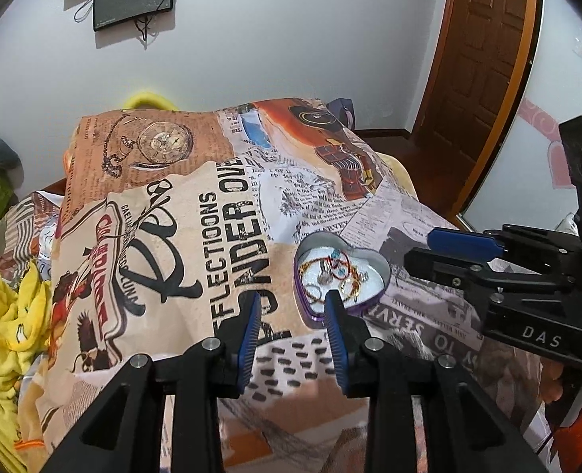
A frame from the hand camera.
[request] Find the depth of the spot at (267,165).
[reply] Approx. 40.8 cm.
[request] Find the depth of the spot at (210,377).
[reply] Approx. 6.5 cm.
[request] Find the depth of the spot at (265,268).
[reply] Approx. 25.5 cm.
[request] Find the depth of the spot at (242,88).
[reply] Approx. 117.6 cm.
